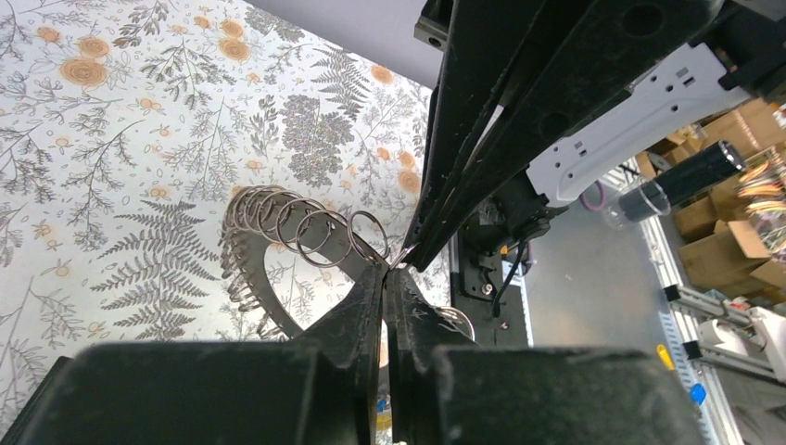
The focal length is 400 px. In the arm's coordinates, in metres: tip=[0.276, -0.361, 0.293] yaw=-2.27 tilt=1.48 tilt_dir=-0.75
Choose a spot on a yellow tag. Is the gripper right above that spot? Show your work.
Yellow tag: pixel (666, 362)
Spot straight below the gripper: (255, 401)
Offset right in the picture ≈ -0.023 m, ignoring height (the point only appears right of the landing spot because of the viewpoint)
Offset up in the picture ≈ -0.058 m, ignoring height (the point only appears above the landing spot because of the viewpoint)
Picture right, in the arm's axes = (cos(yaw), sin(yaw)) = (cos(-2.27), sin(-2.27)) = (-0.644, -0.765)
Picture up, in the arm's axes = (-sin(yaw), cos(yaw)) = (0.765, -0.644)
Move = offset right × picture right + offset up × picture up = -0.023 × (-0.644, -0.765) + (-0.058) × (0.765, -0.644) = (-0.030, 0.055) m
Target = tip + move = (0.276, -0.361) + (-0.030, 0.055) = (0.246, -0.306) m
Distance to move = √((-0.030)² + 0.055²) = 0.063 m
Lined up (within 0.02 m)? 0.063 ≥ 0.02, so no
